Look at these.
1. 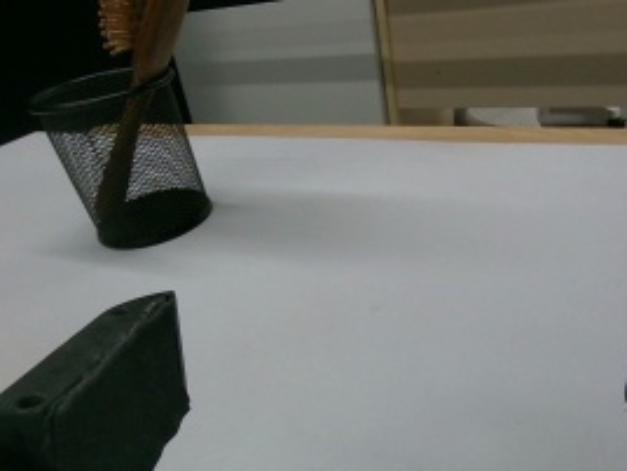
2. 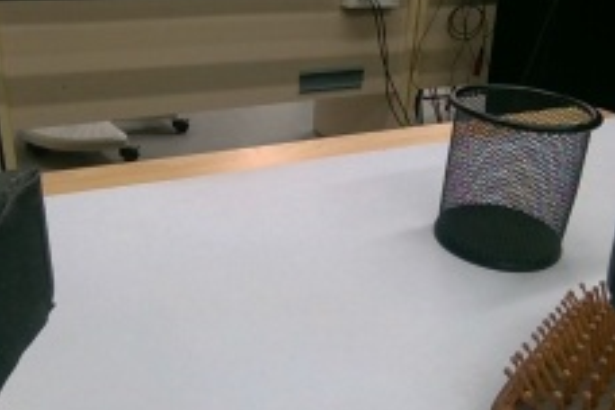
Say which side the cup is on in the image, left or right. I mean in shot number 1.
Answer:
Left
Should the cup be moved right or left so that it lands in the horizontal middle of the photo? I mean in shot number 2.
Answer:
Left
